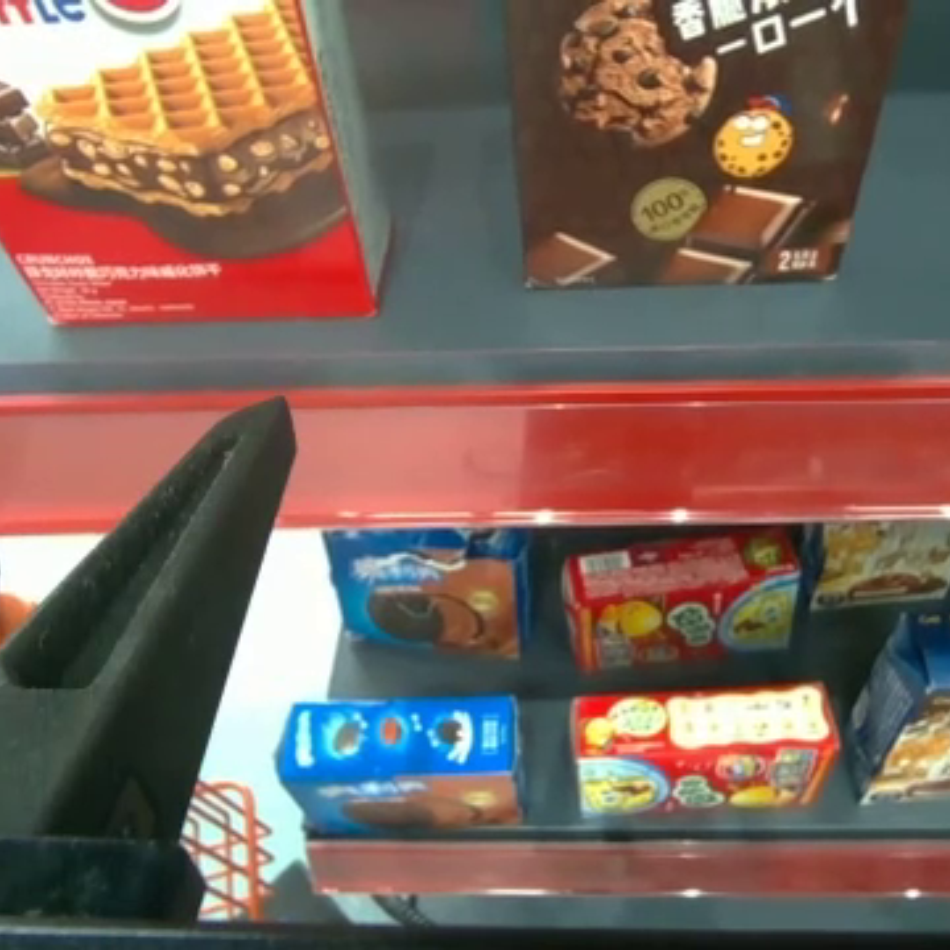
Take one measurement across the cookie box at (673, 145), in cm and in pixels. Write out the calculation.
Physical size ≈ 8.8 cm
Endpoints: (515, 145), (872, 145)
Apparent size = 872 − 515 = 357 px
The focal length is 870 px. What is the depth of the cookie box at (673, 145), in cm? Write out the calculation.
Depth = focal length × physical size / apparent size = 870 × 8.8 / 357 = 21.4 cm
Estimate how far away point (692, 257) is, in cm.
23.7
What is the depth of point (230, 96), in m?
0.20
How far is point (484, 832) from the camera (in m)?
0.54
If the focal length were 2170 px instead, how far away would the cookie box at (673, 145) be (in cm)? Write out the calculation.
Depth = focal length × physical size / apparent size = 2170 × 8.8 / 357 = 53.5 cm
